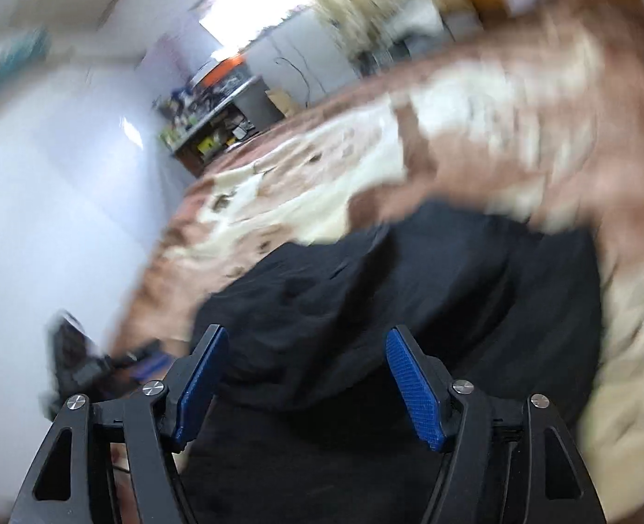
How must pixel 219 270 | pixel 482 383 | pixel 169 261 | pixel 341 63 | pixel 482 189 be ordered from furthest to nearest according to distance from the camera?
pixel 341 63 → pixel 169 261 → pixel 219 270 → pixel 482 189 → pixel 482 383

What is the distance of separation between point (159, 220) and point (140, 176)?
1.071 ft

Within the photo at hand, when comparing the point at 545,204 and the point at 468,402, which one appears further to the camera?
the point at 545,204

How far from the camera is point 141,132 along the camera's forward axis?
1541 mm

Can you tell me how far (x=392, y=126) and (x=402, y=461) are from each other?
0.638 meters

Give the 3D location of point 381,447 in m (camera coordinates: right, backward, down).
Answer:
(0.058, -0.221, 0.171)

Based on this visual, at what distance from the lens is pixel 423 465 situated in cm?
18.8

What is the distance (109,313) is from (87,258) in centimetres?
32.3

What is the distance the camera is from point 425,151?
0.472 metres

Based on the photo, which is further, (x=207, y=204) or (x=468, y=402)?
(x=207, y=204)

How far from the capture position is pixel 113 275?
1.265 m

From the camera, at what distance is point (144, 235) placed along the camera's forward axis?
1.485 meters

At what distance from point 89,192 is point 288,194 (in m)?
1.358

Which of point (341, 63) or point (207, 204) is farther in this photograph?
point (341, 63)

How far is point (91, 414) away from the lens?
5.7 centimetres

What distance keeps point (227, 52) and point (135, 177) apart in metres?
1.029

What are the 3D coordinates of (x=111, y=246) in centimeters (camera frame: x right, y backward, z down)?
(-118.0, -128.5, -8.6)

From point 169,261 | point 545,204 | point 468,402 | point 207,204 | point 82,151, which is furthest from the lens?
point 82,151

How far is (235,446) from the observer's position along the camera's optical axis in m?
0.298

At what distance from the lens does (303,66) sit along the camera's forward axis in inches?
60.88

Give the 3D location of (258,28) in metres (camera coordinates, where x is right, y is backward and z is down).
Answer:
(-0.388, -1.364, -1.517)

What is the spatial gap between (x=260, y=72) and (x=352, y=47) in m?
0.661

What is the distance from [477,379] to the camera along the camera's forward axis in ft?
0.655
